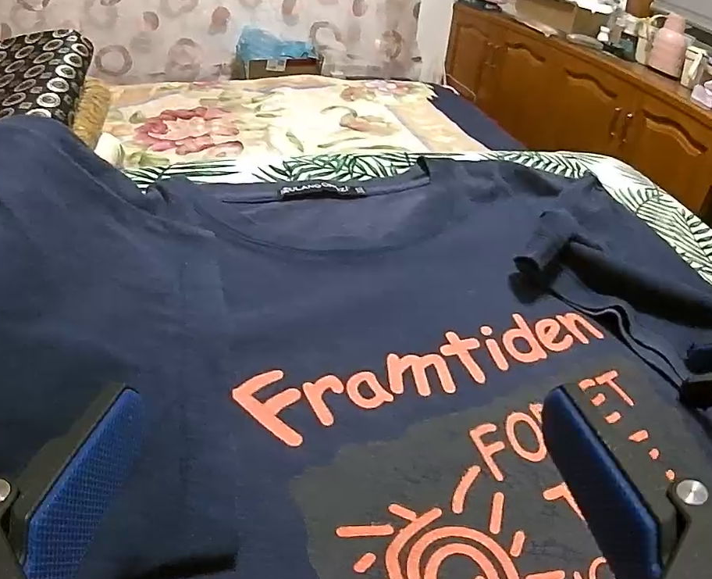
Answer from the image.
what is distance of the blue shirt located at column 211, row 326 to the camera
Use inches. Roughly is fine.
8 inches

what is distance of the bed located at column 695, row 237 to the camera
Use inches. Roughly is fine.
14 inches

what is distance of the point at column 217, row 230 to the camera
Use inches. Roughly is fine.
10 inches

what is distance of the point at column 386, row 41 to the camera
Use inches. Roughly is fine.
78 inches

